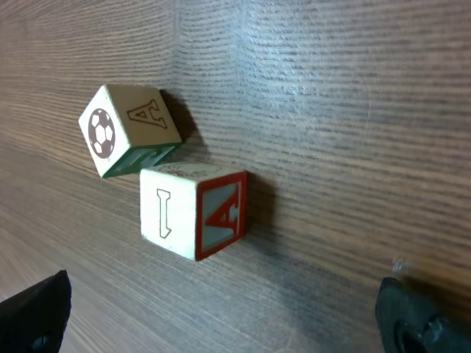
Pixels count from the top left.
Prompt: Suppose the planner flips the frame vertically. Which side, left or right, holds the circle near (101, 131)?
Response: Left

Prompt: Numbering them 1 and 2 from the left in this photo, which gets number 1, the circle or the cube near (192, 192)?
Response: The circle

